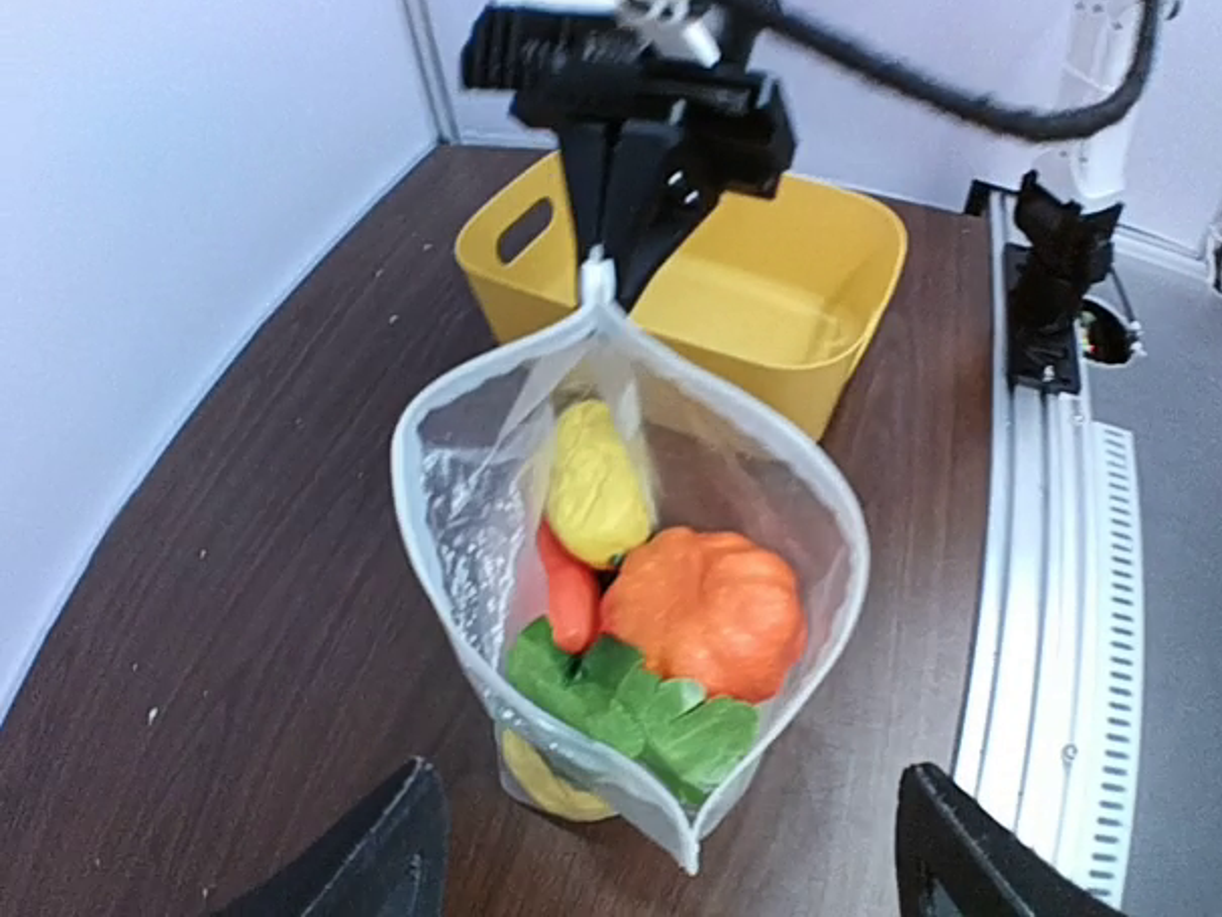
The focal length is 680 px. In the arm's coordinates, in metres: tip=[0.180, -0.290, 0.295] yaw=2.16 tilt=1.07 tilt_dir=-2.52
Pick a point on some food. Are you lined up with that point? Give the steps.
Food: at (701, 602)
Going straight down, the gripper lands at: (698, 866)
Gap right in the picture ≈ 0.004 m
Gap up in the picture ≈ 0.085 m
Picture right, in the arm's axes = (cos(yaw), sin(yaw)) = (cos(2.16), sin(2.16)) = (-0.556, 0.831)
Picture up, in the arm's axes = (-sin(yaw), cos(yaw)) = (-0.831, -0.556)
Move = gap right × picture right + gap up × picture up = 0.004 × (-0.556, 0.831) + 0.085 × (-0.831, -0.556) = (-0.073, -0.044) m
New position = tip + move = (0.180, -0.290) + (-0.073, -0.044) = (0.107, -0.334) m
Length of the move = √((-0.073)² + (-0.044)²) = 0.085 m
Lined up (within 0.02 m)? 0.085 ≥ 0.02, so no
